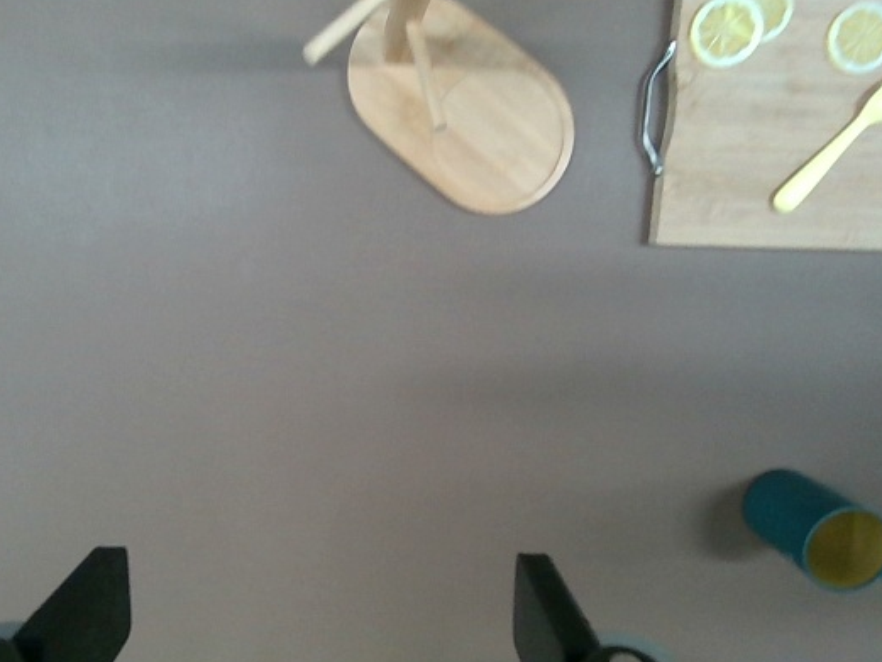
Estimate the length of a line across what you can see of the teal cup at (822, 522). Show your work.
Physical size ≈ 7.8 cm
Edge pixels: (797, 566), (839, 494)
Apparent size = √((839 − 797)² + (566 − 494)²) = 83 px
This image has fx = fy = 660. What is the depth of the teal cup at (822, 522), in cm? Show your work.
Depth = focal length × physical size / apparent size = 660 × 7.8 / 83 = 62.0 cm
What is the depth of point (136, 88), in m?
0.576
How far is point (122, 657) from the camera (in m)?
0.681
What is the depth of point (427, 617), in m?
0.683
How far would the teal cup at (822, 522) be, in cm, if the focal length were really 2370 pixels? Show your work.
Depth = focal length × physical size / apparent size = 2370 × 7.8 / 83 = 222.7 cm
